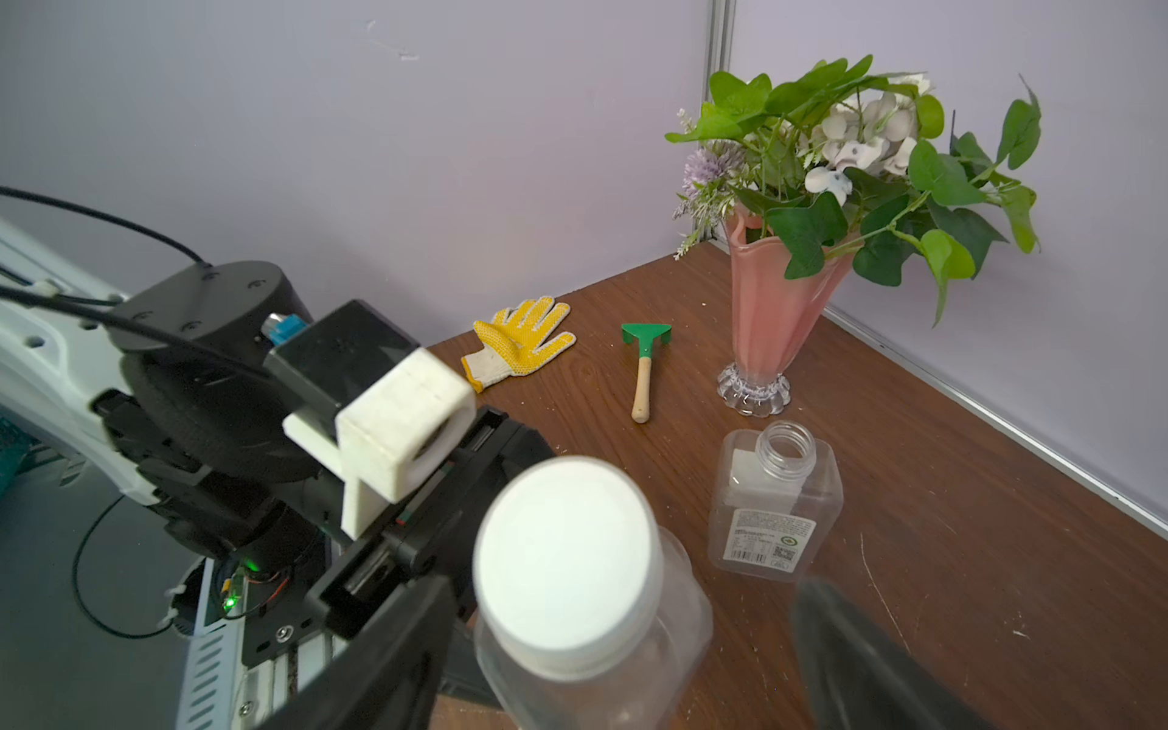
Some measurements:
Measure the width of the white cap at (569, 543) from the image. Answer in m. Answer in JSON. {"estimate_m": 0.035}
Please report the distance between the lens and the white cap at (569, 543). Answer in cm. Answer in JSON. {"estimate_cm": 7.7}
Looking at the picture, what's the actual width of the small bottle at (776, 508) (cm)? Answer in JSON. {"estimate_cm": 9.2}
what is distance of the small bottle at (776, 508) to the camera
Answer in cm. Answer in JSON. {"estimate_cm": 31.1}
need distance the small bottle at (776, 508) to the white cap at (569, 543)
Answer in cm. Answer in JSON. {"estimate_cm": 28.0}
